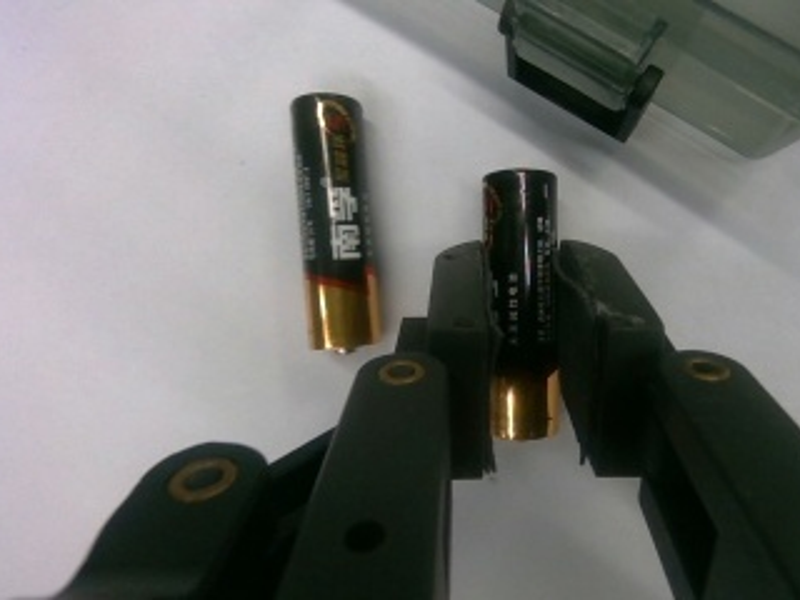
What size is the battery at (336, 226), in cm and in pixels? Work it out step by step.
Physical size ≈ 5.0 cm
Endpoints: (326, 92), (346, 352)
Apparent size = √((346 − 326)² + (352 − 92)²) = 261 px
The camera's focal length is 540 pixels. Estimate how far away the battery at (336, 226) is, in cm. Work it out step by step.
Depth = focal length × physical size ÷ apparent size = 540 × 5.0 ÷ 261 = 10.3 cm
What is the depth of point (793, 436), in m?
0.060
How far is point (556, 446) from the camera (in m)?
0.111
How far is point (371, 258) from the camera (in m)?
0.107
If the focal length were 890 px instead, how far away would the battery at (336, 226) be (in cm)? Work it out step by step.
Depth = focal length × physical size ÷ apparent size = 890 × 5.0 ÷ 261 = 17.0 cm
